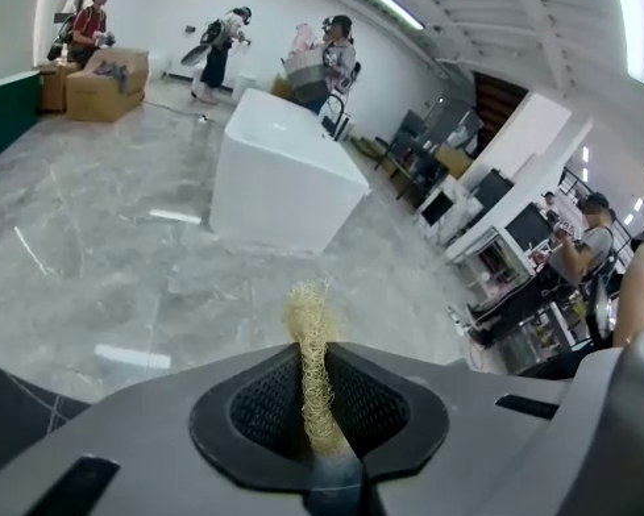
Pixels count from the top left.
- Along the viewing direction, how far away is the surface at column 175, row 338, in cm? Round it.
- 65 cm.
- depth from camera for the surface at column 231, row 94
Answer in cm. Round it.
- 286 cm.
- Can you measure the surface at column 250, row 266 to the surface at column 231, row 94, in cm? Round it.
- 384 cm.
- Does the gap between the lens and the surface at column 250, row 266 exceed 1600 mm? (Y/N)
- N.
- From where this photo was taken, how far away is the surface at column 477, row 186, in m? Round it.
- 2.67 m.
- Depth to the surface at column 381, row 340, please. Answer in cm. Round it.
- 116 cm.
